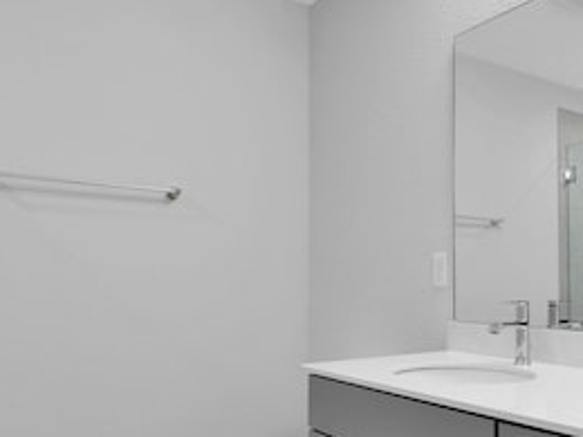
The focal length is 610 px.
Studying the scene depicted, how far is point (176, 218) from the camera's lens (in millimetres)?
2701

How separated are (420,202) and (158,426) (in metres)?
1.39

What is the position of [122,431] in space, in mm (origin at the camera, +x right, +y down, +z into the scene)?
(-617, 834, 2537)

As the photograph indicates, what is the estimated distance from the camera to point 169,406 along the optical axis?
2.61 m

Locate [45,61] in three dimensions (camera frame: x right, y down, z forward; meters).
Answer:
(-0.82, -0.55, 2.56)

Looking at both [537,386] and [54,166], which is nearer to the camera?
[537,386]

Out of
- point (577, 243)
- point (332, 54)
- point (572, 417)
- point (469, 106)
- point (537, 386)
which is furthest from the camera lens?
point (332, 54)

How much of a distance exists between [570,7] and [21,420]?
2278 millimetres

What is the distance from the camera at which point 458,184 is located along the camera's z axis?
1964 mm

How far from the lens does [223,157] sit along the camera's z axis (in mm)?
2801

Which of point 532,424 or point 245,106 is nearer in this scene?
point 532,424

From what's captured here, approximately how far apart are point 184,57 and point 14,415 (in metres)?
1.50

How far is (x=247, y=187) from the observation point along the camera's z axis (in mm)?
2838

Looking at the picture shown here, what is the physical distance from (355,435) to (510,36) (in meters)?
1.25

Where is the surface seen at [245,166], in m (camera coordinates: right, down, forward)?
(-0.16, -0.22, 2.84)

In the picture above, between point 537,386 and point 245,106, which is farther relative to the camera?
point 245,106

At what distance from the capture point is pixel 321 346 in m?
2.76

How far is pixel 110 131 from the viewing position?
2.63 metres

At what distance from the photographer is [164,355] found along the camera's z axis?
263 cm

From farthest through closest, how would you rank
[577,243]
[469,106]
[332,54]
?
[332,54] > [469,106] > [577,243]

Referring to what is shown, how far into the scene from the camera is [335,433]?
1.57 meters

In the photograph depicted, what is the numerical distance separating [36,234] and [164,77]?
2.54ft

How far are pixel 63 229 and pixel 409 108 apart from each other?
1346 millimetres
